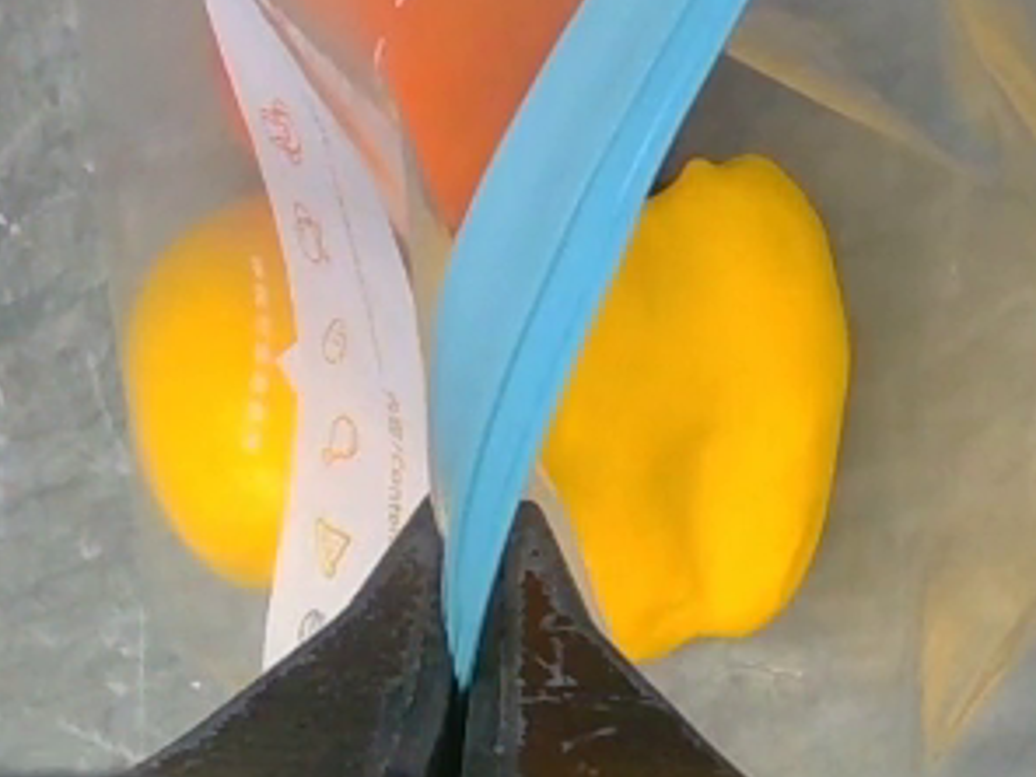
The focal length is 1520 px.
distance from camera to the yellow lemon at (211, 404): 11.0 inches.
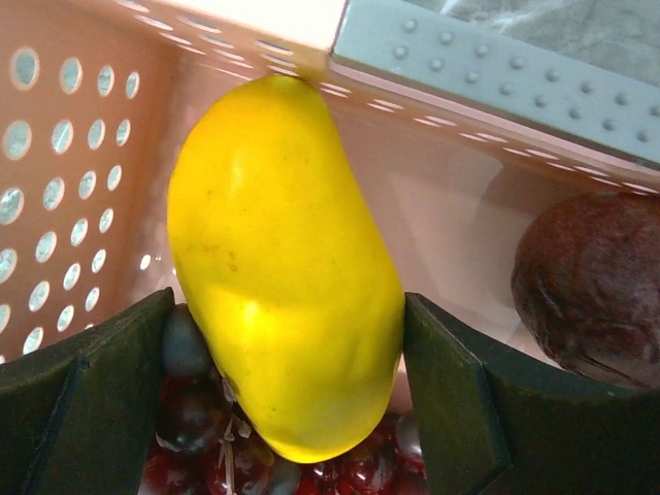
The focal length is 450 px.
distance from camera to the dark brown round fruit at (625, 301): 4.7 inches.
